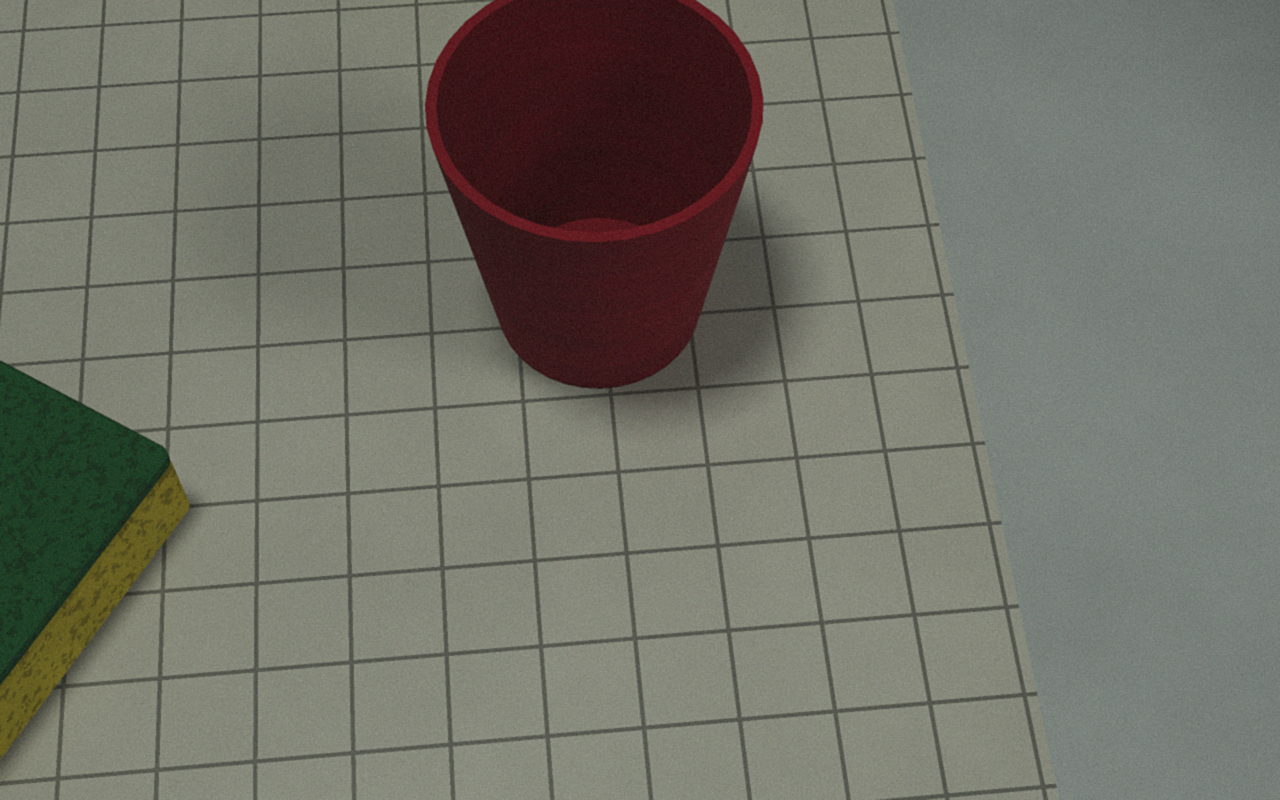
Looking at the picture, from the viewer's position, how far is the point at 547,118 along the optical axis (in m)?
0.555

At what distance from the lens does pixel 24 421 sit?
52.2 cm

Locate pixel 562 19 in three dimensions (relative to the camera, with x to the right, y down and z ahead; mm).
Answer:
(-21, -105, 529)

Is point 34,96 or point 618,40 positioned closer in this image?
point 618,40

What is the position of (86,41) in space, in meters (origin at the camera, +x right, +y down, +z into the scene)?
(-0.183, -0.119, 0.632)

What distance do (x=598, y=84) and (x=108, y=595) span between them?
0.651 ft

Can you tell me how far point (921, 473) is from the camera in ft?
1.817

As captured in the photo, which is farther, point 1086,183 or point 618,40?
point 1086,183

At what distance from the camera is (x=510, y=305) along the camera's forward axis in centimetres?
53.4

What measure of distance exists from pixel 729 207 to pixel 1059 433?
5.17 inches

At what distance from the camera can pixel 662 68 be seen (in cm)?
53.8

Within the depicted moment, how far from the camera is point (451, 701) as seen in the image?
0.518m

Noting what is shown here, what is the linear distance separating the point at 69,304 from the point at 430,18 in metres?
0.154

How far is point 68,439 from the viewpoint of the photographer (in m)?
0.519

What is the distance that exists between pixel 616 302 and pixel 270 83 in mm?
178

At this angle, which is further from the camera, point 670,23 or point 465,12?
point 465,12

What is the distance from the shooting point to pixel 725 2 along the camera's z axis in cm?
64.2

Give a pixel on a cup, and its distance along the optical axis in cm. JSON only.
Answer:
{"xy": [595, 161], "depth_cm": 57.4}
